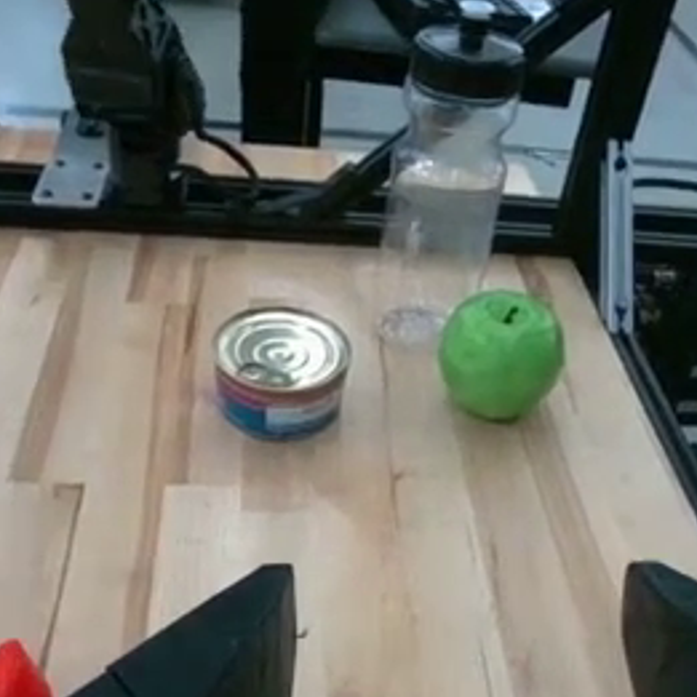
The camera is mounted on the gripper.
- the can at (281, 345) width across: 3.0 inches
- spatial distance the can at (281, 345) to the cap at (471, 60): 7.9 inches
